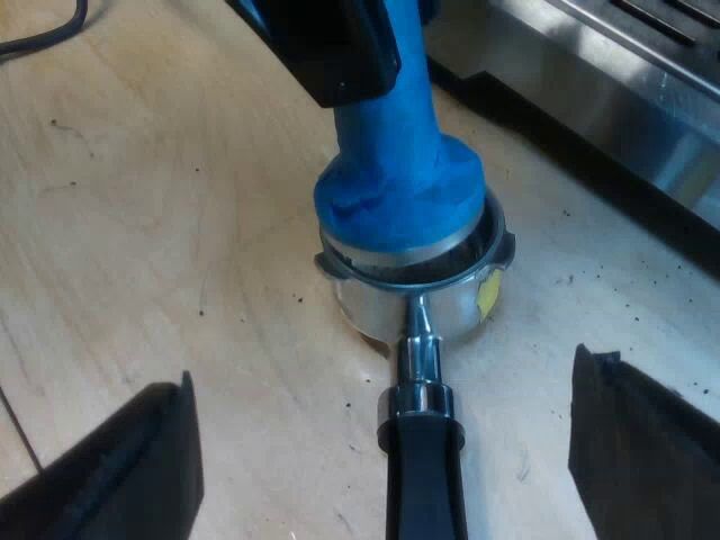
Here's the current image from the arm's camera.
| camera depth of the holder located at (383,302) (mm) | 210 |
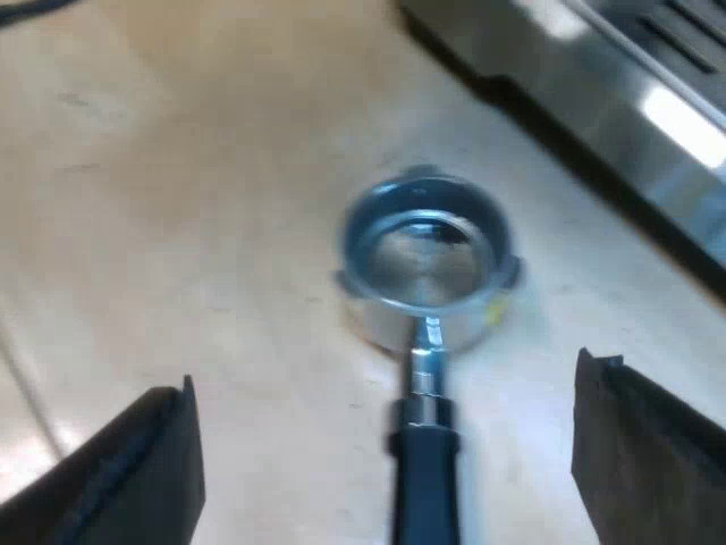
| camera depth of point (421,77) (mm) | 318 |
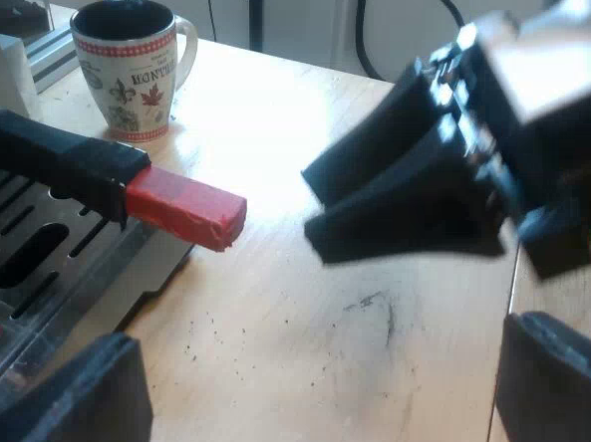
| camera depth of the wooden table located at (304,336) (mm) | 381 |
